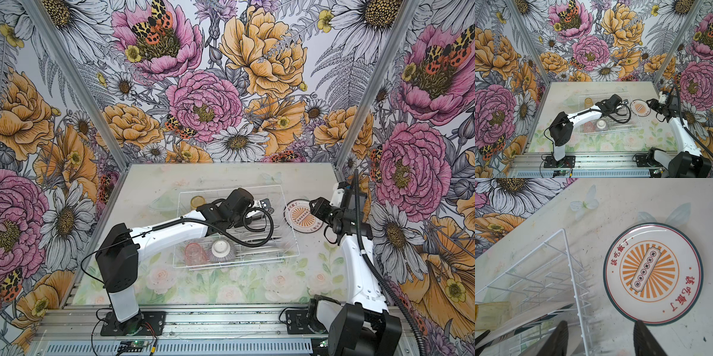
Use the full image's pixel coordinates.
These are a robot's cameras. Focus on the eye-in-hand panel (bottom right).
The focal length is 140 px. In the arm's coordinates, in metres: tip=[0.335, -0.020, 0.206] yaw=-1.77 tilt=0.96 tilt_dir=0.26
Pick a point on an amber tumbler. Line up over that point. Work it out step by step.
Amber tumbler: pixel (488, 316)
Going straight down, the gripper lands at: (655, 312)
Offset right in the image ≈ -0.425 m
Offset up in the image ≈ -0.015 m
Image right, in the arm's axes = (cos(yaw), sin(yaw)) = (cos(-1.77), sin(-1.77)) = (-0.198, -0.980)
Image up, in the arm's axes = (-sin(yaw), cos(yaw)) = (0.980, -0.198)
Move = offset right · image right + offset up · image up = -0.425 · (-0.198, -0.980) + (-0.015) · (0.980, -0.198) = (0.069, 0.419) m
Goal = tip + move = (0.335, -0.020) + (0.069, 0.419) = (0.404, 0.399) m
Length of the move = √(0.069² + 0.419²) = 0.425 m
Lined up before moving (within 0.02 m)? 0.425 ≥ 0.02, so no
